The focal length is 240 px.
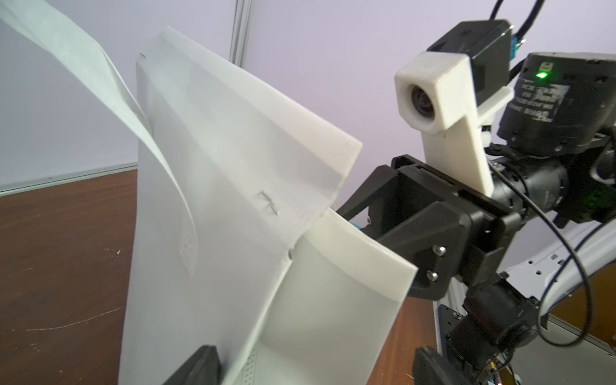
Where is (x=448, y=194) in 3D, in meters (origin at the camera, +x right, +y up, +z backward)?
(0.088, -0.002, -0.147)

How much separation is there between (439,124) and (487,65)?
31mm

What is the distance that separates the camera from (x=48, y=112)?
431 millimetres

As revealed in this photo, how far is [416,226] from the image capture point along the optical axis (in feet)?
0.447

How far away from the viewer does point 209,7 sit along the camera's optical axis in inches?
24.20

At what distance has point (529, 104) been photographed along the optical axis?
0.166 m

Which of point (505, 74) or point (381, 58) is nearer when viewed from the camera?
point (505, 74)

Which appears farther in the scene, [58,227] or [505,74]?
[58,227]

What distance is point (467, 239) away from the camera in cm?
13.9

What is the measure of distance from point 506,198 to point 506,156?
41 millimetres

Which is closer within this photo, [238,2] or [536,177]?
[536,177]

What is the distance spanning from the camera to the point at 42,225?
366mm

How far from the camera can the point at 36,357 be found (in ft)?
0.766

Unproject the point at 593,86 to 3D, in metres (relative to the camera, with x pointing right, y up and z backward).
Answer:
(0.173, 0.060, -0.145)

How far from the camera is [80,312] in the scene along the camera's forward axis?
0.918 ft

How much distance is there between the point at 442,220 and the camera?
0.437 ft

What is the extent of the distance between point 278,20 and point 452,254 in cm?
70.4

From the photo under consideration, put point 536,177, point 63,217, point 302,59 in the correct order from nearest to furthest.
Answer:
point 536,177
point 63,217
point 302,59

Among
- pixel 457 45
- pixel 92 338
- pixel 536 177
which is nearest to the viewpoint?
pixel 457 45

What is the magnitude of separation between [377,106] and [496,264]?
53.1 cm

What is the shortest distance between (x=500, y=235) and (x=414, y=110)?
0.276 feet

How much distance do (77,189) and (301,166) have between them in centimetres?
55.5

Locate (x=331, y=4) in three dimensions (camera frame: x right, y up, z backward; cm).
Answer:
(5.7, 40.5, -59.5)
